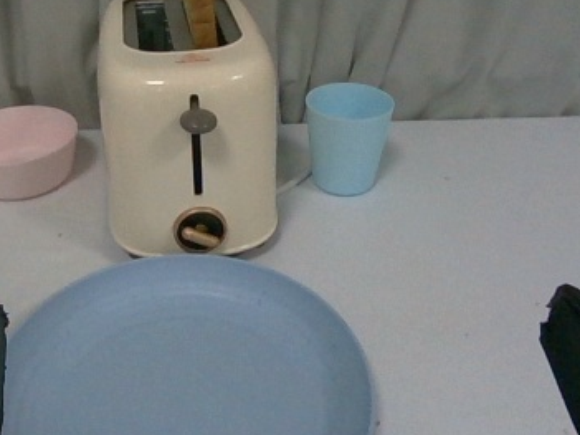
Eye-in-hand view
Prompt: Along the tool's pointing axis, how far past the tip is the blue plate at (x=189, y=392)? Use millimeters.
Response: About 205mm along the axis.

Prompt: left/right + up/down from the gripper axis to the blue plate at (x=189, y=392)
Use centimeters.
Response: Move the gripper 1.3cm left and 25.8cm down.

